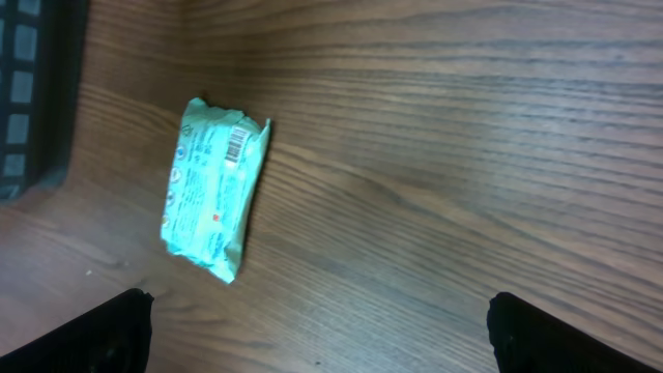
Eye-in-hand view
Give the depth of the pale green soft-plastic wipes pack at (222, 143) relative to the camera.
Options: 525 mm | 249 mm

249 mm

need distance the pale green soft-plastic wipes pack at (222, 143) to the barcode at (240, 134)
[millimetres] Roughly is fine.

17 mm

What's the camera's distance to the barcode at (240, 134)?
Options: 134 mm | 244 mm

244 mm

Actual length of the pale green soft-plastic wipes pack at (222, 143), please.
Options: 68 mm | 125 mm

125 mm

